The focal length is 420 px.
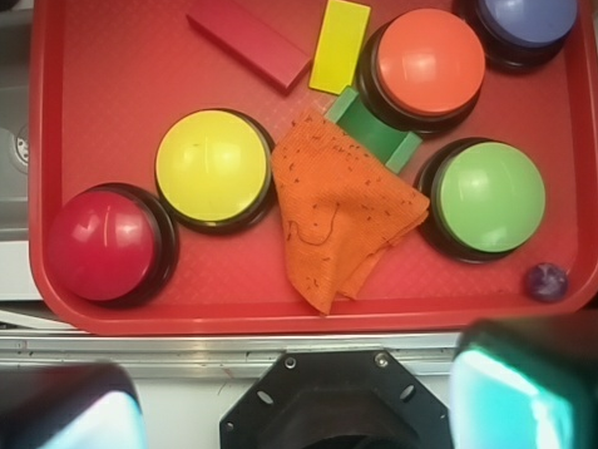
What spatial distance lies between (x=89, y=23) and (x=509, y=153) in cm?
31.0

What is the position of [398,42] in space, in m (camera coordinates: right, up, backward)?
(0.063, 0.116, -0.264)

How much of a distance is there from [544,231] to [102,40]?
352 millimetres

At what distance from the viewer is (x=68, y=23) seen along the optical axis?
299mm

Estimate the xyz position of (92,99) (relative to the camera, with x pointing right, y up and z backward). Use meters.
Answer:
(-0.149, 0.090, -0.294)

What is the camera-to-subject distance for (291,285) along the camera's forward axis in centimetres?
28.6

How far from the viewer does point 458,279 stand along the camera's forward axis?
0.951 feet

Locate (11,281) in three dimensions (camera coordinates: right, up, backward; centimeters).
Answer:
(-20.3, -4.0, -28.0)

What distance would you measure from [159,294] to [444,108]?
22.5cm

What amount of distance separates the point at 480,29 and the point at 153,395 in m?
0.34

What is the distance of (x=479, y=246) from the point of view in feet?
0.84

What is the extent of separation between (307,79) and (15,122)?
21.5 centimetres

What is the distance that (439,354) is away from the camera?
0.27 meters

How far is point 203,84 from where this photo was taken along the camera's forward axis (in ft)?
0.97

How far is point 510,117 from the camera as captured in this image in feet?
0.98

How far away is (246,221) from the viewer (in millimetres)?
274

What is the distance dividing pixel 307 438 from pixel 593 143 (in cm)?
28.2

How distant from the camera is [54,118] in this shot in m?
0.29
